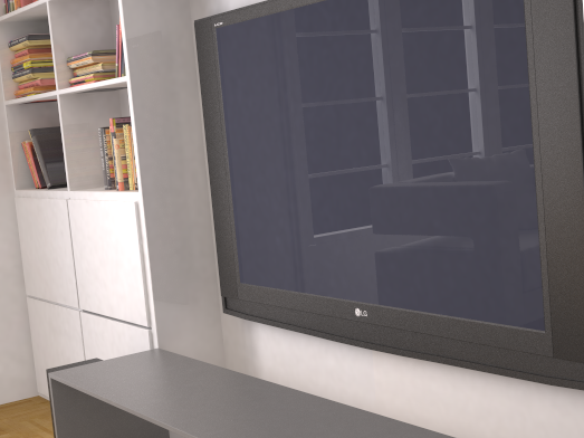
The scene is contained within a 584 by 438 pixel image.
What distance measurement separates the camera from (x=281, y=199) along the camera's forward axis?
10.6 ft

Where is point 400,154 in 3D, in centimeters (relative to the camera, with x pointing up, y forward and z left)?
(18, 274, -30)

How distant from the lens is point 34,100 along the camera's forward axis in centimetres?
439

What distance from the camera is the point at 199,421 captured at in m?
2.70

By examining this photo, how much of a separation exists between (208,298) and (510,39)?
1.79 metres

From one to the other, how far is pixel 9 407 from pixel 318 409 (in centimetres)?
240

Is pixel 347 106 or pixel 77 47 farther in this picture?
pixel 77 47

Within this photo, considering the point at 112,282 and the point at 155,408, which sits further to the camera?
the point at 112,282

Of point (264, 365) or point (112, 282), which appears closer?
point (264, 365)

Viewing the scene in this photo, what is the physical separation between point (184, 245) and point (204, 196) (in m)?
0.20

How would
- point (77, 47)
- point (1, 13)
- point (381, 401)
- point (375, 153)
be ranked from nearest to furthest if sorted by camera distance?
point (375, 153) < point (381, 401) < point (77, 47) < point (1, 13)

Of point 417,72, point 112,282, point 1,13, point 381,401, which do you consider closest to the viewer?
point 417,72

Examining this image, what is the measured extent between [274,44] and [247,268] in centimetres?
80

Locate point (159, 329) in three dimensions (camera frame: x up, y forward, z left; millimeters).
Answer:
(-410, 3663, 495)

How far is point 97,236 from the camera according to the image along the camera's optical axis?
3.95m

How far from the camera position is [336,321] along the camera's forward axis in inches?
122

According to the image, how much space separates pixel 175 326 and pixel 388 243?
1.17 meters

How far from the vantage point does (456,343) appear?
8.81 ft

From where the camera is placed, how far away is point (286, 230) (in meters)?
3.24

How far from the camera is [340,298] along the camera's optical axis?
305 cm

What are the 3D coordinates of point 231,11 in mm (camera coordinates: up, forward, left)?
(700, 3343, 205)

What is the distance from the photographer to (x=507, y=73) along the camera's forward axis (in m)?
2.40

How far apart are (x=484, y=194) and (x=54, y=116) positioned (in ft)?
9.36
